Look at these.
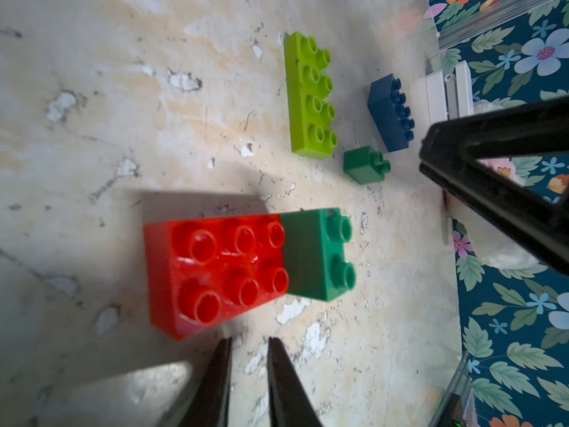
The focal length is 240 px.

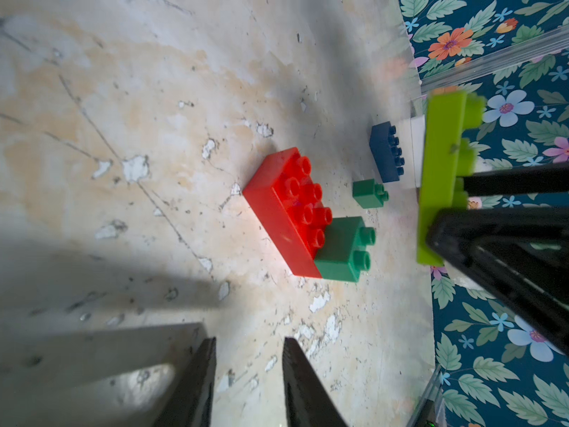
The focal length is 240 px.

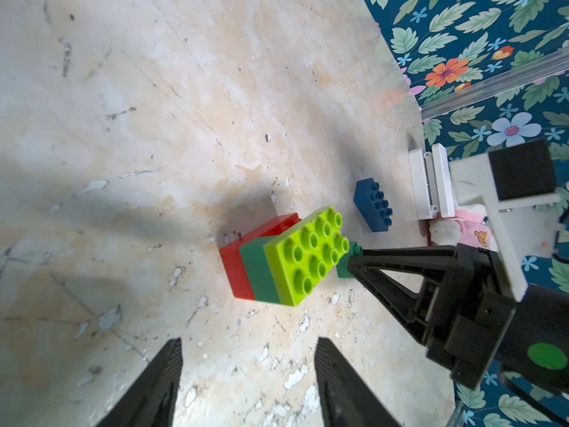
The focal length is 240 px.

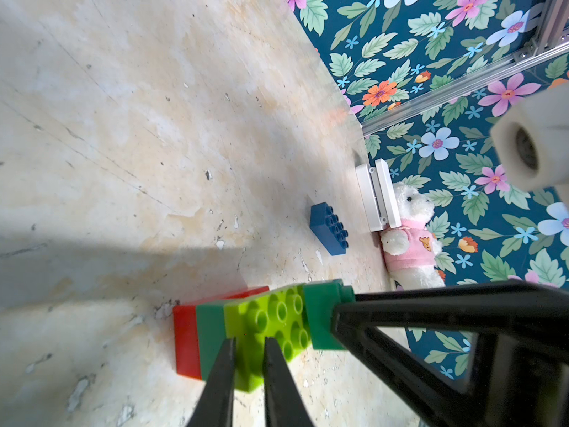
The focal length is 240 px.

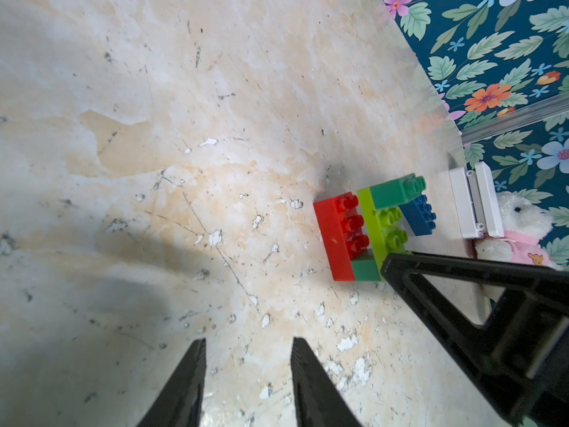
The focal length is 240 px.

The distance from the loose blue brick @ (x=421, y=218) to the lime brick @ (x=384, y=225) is 7.3 in.
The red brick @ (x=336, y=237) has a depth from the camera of 7.8 in.
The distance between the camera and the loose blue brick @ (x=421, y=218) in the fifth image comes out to 13.3 in.
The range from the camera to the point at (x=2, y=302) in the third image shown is 2.8 in.
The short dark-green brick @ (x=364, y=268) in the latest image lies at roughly 7.5 in from the camera.
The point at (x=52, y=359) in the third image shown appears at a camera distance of 3.1 in.
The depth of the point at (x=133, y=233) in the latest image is 4.1 in.
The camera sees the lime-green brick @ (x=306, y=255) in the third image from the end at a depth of 5.2 in.
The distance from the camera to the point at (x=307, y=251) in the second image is 4.9 in.
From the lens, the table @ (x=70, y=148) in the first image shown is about 2.3 in away.
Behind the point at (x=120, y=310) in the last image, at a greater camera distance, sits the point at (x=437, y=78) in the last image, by 21.8 in.
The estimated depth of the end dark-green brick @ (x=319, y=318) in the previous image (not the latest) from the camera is 4.7 in.
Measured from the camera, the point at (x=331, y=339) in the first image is 6.2 in away.
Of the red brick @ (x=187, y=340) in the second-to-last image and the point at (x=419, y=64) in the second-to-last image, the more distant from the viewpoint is the point at (x=419, y=64) in the second-to-last image.
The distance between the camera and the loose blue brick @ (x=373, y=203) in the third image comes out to 11.9 in.
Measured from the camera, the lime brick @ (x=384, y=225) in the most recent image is 7.3 in away.
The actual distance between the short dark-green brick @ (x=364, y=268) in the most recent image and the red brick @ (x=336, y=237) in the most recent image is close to 1.2 in.
